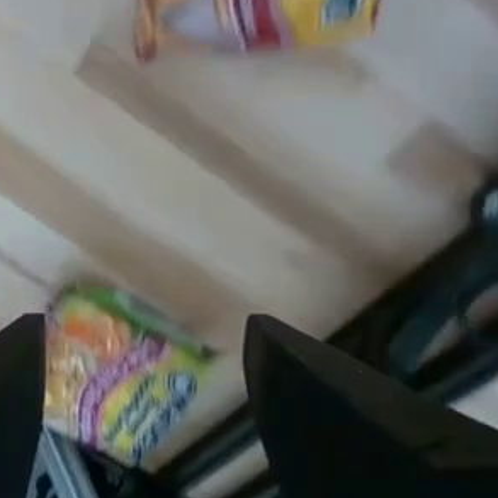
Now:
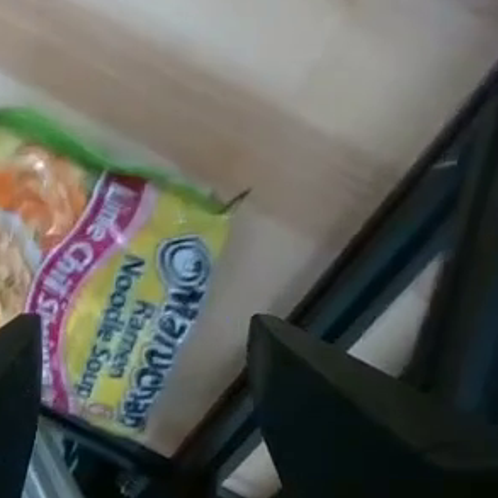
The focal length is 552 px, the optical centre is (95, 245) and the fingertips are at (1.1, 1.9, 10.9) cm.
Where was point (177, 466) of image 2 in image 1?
[158, 481]
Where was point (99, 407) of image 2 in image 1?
[116, 449]
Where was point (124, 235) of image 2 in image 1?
[149, 365]
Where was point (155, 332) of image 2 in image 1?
[158, 415]
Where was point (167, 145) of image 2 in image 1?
[179, 308]
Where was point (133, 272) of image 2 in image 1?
[150, 383]
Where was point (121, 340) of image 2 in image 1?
[137, 416]
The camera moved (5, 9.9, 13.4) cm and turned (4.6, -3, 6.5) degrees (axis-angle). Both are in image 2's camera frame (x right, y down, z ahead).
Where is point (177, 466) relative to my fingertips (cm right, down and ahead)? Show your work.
Match in image 1: (158, 481)
Lens distortion: small
With the camera's turn undone = (158, 481) rotated by (-4.6, 3, -6.5) degrees = (221, 527)
Parallax in y = 527 - 466 = 61 px
Pixels from centre = 527 - 245 = 282 px
Depth = (focal length * move down - pixels from centre * move ahead) / parallax = (552 * 9.9 - 282 * 13.4) / 61 = (5464.8 - 3778.8) / 61 = 1686 / 61 = 27.6 cm
Right of the camera = (x - centre x) * depth / focal length = (177 - 95) * 27.6 / 552 = 4.1 cm
Down from the camera = (y - centre y) * depth / focal length = (466 - 245) * 27.6 / 552 = 11.1 cm
From the fingertips = (right, down, depth) - fingertips = (4.1, 11.1, 27.6) - (1.1, 1.9, 10.9) = (3.0, 9.2, 16.7) cm
Between the fingers? no
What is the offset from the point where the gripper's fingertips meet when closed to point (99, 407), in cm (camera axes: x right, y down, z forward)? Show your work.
Match in image 1: (116, 449)
Lens distortion: small
With the camera's turn undone = (116, 449) rotated by (-4.6, 3, -6.5) degrees = (173, 496)
Parallax in y = 496 - 407 = 89 px
Pixels from centre = 496 - 245 = 251 px
Depth = (focal length * move down - pixels from centre * move ahead) / parallax = (552 * 9.9 - 251 * 13.4) / 89 = (5464.8 - 3363.4) / 89 = 2101.4 / 89 = 23.6 cm
Right of the camera = (x - centre x) * depth / focal length = (99 - 95) * 23.6 / 552 = 0.2 cm
Down from the camera = (y - centre y) * depth / focal length = (407 - 245) * 23.6 / 552 = 6.9 cm
From the fingertips = (right, down, depth) - fingertips = (0.2, 6.9, 23.6) - (1.1, 1.9, 10.9) = (-0.9, 5.0, 12.7) cm
Between the fingers? no
